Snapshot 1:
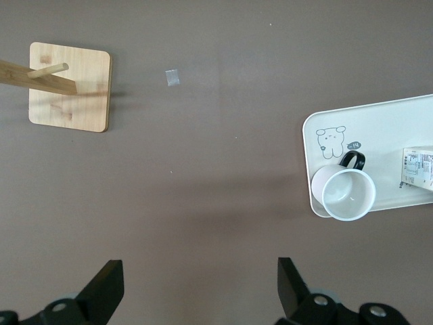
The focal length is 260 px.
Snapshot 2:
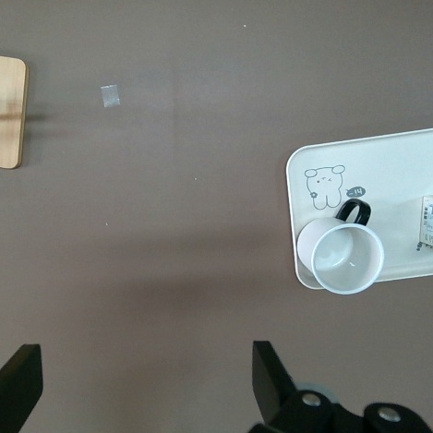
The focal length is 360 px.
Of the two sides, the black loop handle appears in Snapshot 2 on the right.
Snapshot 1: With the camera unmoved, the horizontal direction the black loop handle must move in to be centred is left.
